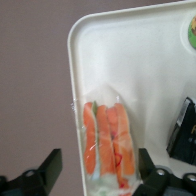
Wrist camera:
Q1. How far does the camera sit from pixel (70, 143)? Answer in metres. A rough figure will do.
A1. 0.23 m

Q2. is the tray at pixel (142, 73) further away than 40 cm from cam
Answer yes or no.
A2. No

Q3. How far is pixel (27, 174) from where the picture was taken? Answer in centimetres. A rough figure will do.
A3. 10 cm

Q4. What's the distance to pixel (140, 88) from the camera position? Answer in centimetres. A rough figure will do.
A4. 20 cm

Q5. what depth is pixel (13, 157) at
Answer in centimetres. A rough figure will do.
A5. 26 cm

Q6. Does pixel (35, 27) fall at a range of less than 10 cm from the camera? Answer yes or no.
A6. No

